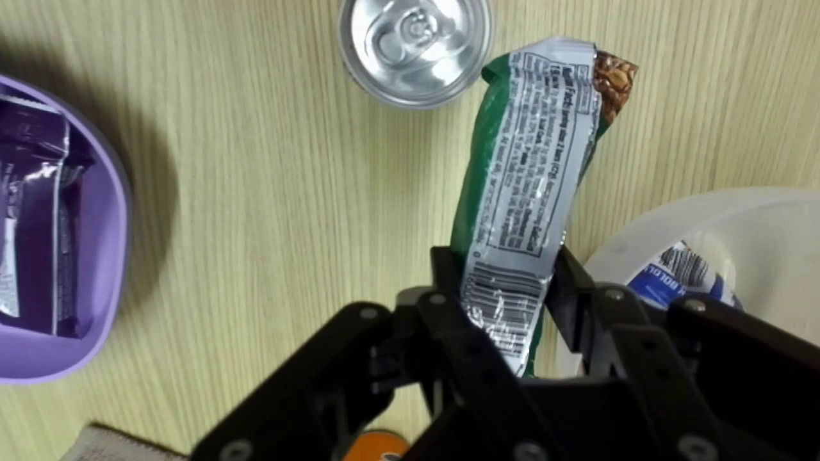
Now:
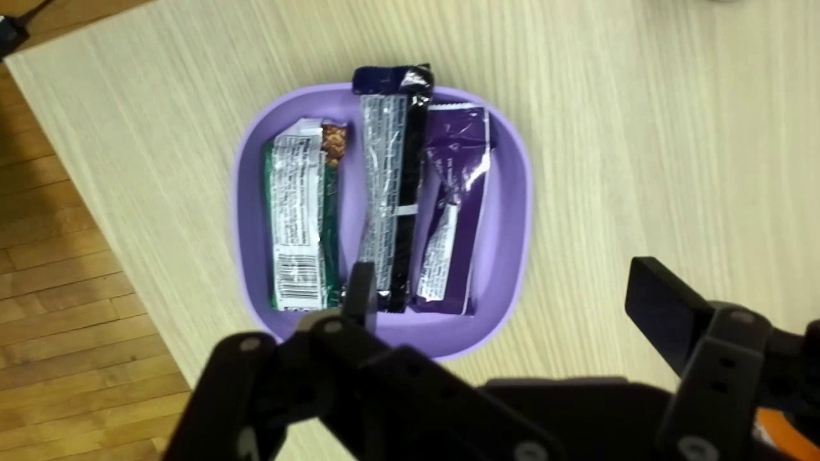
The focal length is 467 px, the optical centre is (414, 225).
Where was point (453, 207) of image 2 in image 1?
[10, 221]
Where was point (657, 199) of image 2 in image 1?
[304, 266]
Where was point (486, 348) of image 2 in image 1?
[104, 374]
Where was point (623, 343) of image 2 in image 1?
hidden
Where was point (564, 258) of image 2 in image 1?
[199, 302]
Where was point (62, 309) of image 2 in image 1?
out of view
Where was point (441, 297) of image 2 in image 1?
[15, 313]
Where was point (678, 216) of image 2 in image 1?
[325, 289]
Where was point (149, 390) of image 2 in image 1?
out of view
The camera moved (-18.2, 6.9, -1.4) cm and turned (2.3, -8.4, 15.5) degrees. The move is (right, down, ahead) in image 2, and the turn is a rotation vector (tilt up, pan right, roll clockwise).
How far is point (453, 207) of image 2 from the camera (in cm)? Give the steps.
Same point in image 1: (10, 221)
Lens distortion: small
Without the rotation = (10, 221) rotated by (-2.3, 8.4, -15.5) degrees = (129, 328)
Shift in x = 129 − 453 = -324 px
Pixels from centre = 129 − 414 = -285 px
Depth = (focal length × move right − pixels from centre × move ahead) / shift = (467 × (-18.2) − (-285) × (-1.4)) / (-324) = (-8499.4 − 399) / (-324) = -8898.4 / (-324) = 27.5 cm
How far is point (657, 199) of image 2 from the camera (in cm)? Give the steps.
Same point in image 1: (304, 266)
Lens distortion: small
Without the rotation = (304, 266) rotated by (-2.3, 8.4, -15.5) degrees = (390, 302)
Shift in x = 390 − 657 = -267 px
Pixels from centre = 390 − 414 = -24 px
Depth = (focal length × move right − pixels from centre × move ahead) / shift = (467 × (-18.2) − (-24) × (-1.4)) / (-267) = (-8499.4 − 33.6) / (-267) = -8533 / (-267) = 32.0 cm
